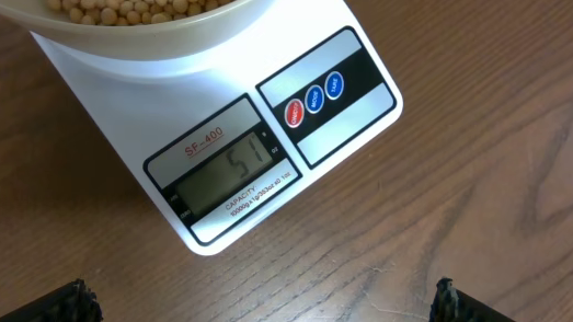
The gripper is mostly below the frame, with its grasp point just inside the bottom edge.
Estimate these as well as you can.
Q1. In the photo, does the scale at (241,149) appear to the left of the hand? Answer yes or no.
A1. yes

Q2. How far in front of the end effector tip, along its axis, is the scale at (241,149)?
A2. 11.1 cm ahead.

